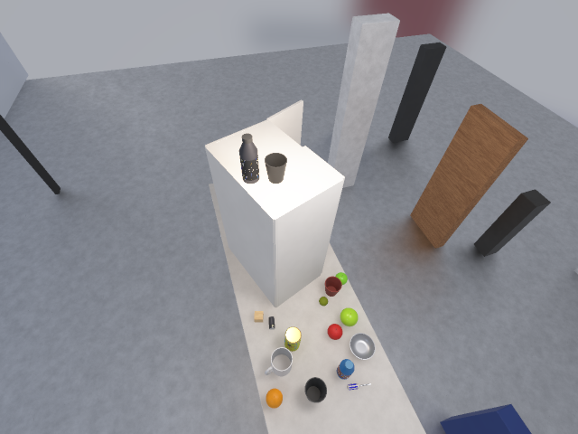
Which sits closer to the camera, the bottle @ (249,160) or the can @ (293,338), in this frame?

bottle

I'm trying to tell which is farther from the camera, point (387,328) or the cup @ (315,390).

point (387,328)

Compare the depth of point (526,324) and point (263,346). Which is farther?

point (526,324)

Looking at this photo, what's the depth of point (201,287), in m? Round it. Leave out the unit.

2.3

